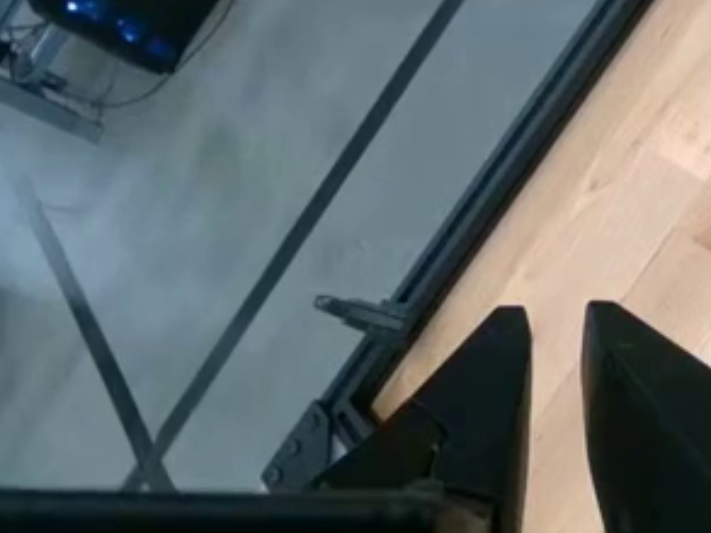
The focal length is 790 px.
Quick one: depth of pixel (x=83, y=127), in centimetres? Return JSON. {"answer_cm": 317.0}
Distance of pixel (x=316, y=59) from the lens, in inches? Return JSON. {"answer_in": 91.7}
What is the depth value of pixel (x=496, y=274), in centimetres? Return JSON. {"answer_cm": 45.8}
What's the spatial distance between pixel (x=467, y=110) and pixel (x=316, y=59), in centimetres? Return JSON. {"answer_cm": 68.4}
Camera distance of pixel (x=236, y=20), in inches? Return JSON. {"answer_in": 108.8}
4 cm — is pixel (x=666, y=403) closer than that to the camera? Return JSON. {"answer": false}
